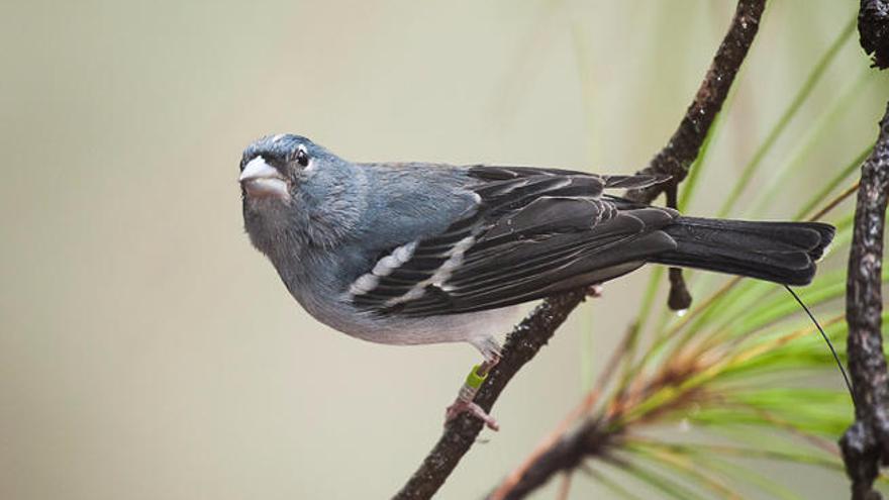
Using depth, how far is the bird at x=477, y=242 from pixel x=443, y=308, in m? Roughly is fine. Just the number.
0.02

Depth estimate for the bird, please. (in m) Roughly is fine. Just the number.
0.41

What's the depth of pixel x=655, y=91 in this frame, in m? Roughly is fine. Just the number.
0.46

depth of pixel x=737, y=405
(in m) Roughly is fine. Just the number.
0.41

